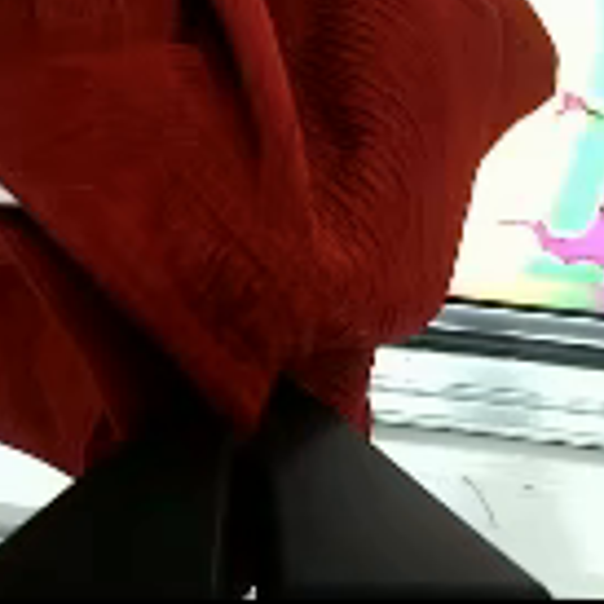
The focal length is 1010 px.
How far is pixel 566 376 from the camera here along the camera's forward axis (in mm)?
472

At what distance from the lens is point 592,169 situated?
0.443 meters

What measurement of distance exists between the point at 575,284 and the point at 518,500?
0.110 metres

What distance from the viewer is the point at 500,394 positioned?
1.564 ft

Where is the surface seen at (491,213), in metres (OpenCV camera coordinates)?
(0.084, -0.039, 0.452)

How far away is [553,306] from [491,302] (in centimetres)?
2.7

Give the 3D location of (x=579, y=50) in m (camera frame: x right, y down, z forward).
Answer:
(0.115, -0.105, 0.428)

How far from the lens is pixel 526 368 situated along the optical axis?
1.549 feet

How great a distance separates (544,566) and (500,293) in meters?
0.142

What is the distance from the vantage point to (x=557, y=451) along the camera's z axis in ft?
1.587

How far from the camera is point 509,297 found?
18.23 inches

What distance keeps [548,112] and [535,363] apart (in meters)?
0.115

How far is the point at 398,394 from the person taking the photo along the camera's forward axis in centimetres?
48.1

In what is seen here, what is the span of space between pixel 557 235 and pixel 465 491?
13.2cm

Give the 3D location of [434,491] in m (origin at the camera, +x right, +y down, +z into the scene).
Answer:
(0.064, 0.092, 0.495)

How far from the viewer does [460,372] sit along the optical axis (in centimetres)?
47.5

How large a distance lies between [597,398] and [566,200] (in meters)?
0.095

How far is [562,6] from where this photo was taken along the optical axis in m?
0.422
